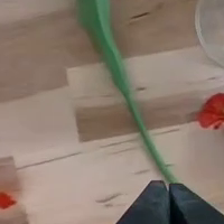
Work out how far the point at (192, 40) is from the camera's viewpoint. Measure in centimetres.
Estimated at 21.7cm.

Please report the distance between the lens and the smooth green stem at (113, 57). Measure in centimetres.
Somewhere near 21.5cm.

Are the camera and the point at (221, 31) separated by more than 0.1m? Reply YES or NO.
YES.

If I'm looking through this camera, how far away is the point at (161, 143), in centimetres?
Maybe 22.1cm.

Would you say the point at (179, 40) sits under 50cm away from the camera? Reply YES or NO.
YES.

